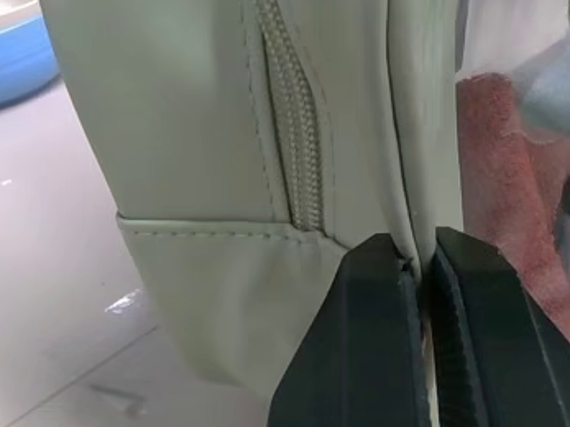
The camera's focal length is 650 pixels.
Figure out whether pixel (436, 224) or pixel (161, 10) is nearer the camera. pixel (436, 224)
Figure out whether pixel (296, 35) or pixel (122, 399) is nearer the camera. pixel (296, 35)
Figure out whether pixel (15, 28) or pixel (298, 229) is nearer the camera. pixel (298, 229)
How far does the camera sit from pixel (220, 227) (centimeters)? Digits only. 14.2
